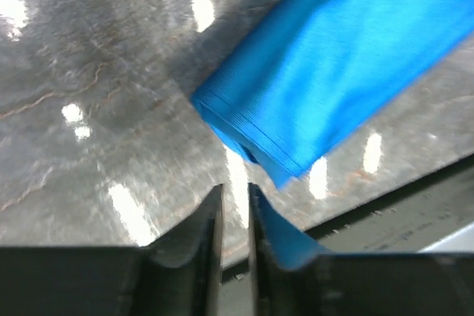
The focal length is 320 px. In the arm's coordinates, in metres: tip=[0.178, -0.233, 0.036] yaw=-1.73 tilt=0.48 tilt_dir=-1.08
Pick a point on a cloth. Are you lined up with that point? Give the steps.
Cloth: pixel (364, 23)
Where the gripper would land: (214, 158)
Gap right in the image ≈ 0.059 m
Gap up in the image ≈ 0.070 m
Image right, in the arm's axes = (cos(yaw), sin(yaw)) = (cos(-1.73), sin(-1.73)) = (-0.159, -0.987)
Image up, in the arm's axes = (-sin(yaw), cos(yaw)) = (0.987, -0.159)
Move = gap right × image right + gap up × image up = 0.059 × (-0.159, -0.987) + 0.070 × (0.987, -0.159) = (0.060, -0.069) m
New position = tip + move = (0.178, -0.233) + (0.060, -0.069) = (0.238, -0.302) m
Length of the move = √(0.060² + (-0.069)²) = 0.091 m
Lined up (within 0.02 m)? 0.091 ≥ 0.02, so no
